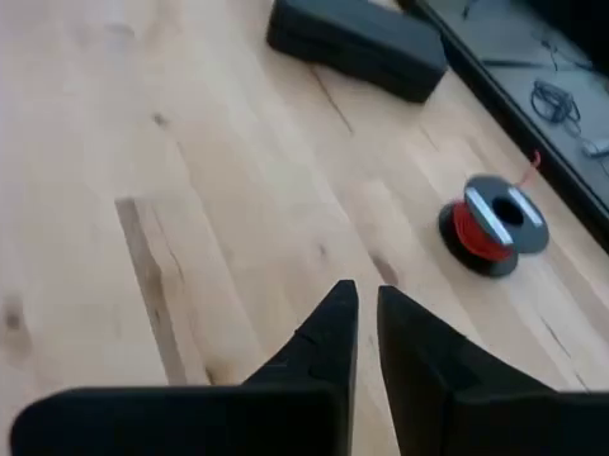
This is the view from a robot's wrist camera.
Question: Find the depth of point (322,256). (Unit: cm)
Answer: About 25 cm.

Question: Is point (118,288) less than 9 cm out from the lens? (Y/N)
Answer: N.

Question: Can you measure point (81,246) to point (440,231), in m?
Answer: Best guess: 0.22 m.

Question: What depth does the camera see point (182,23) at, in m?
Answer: Depth: 0.33 m.

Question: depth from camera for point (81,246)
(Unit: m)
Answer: Roughly 0.21 m from the viewpoint.

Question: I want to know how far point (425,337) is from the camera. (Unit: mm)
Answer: 73 mm from the camera.

